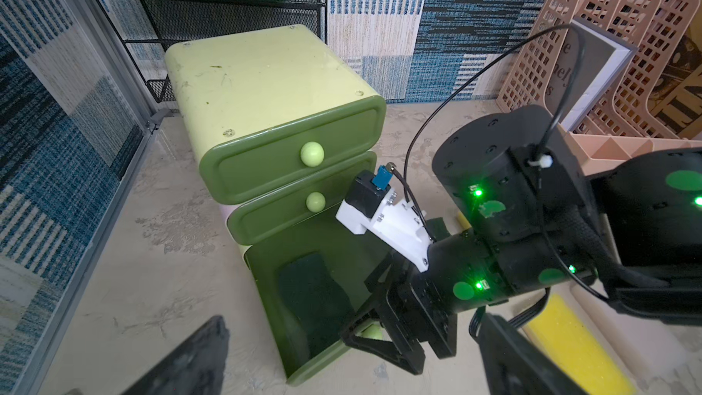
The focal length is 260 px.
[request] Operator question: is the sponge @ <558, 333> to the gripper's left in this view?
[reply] no
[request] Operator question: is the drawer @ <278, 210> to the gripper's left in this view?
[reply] yes
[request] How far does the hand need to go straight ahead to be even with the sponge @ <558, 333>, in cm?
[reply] 15.6 centimetres
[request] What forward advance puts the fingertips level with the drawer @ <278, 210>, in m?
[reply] 0.205 metres
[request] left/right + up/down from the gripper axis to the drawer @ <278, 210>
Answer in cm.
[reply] 9.6 centimetres left, then 8.1 centimetres down
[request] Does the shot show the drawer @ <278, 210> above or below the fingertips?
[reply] above
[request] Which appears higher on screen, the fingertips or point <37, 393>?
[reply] the fingertips
